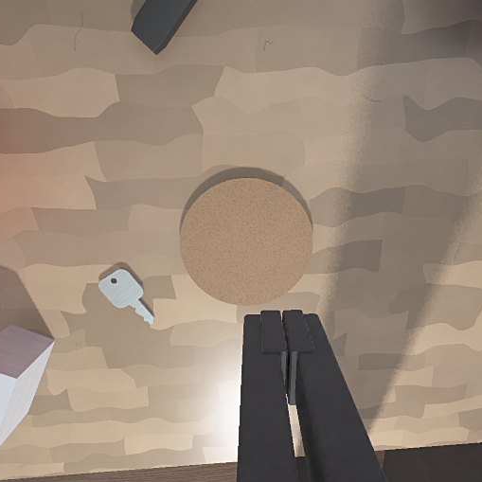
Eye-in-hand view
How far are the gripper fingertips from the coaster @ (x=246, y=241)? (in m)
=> 0.091
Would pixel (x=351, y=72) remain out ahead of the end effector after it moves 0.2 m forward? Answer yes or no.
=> No.
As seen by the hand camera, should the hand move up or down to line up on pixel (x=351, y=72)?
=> up
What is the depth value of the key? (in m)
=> 0.195
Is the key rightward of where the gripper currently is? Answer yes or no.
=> No.
